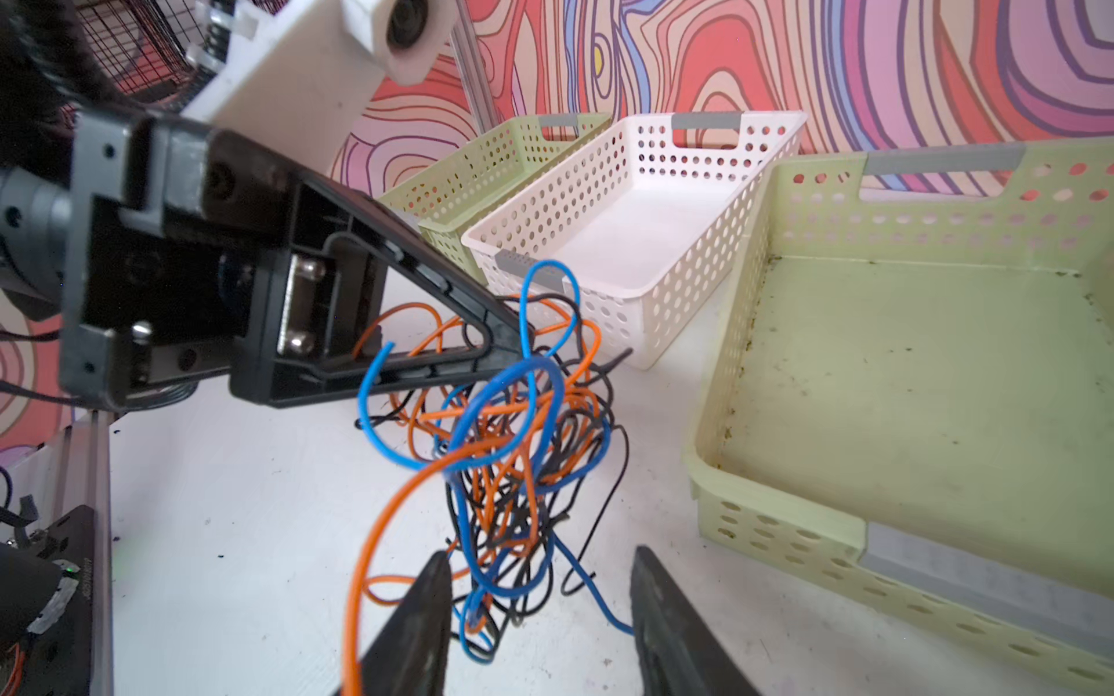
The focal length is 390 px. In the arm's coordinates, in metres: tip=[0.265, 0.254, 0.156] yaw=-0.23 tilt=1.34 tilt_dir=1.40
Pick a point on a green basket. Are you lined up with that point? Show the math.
Green basket: at (899, 453)
Spot straight below the gripper: below the picture
Error right in the picture ≈ 0.182 m
Error up in the picture ≈ 0.090 m
Picture right, in the arm's axes = (cos(yaw), sin(yaw)) = (cos(-0.23), sin(-0.23)) = (0.974, -0.228)
Picture up, in the arm's axes = (-sin(yaw), cos(yaw)) = (0.228, 0.974)
Move = error right × picture right + error up × picture up = 0.182 × (0.974, -0.228) + 0.090 × (0.228, 0.974) = (0.198, 0.046) m
New position = tip + move = (0.265, 0.254) + (0.198, 0.046) = (0.463, 0.300) m
Length of the move = √(0.198² + 0.046²) = 0.203 m
Lined up (within 0.02 m)? 0.203 ≥ 0.02, so no
